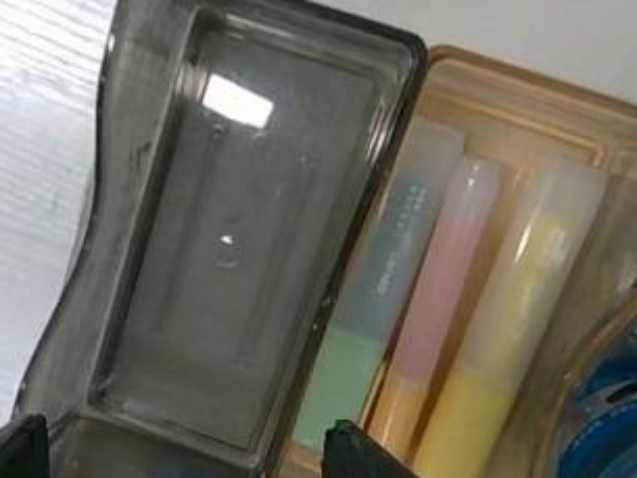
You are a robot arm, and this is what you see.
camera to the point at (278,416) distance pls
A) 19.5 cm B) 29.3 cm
B
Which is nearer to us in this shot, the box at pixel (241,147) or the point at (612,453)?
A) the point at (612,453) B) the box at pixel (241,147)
A
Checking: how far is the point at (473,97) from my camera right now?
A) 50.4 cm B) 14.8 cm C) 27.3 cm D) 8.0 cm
C
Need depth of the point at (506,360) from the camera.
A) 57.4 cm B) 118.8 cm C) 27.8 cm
C
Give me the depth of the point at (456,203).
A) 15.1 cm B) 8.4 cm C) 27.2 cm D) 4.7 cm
C
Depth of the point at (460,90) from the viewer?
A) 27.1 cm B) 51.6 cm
A
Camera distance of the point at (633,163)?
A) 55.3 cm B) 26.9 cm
B
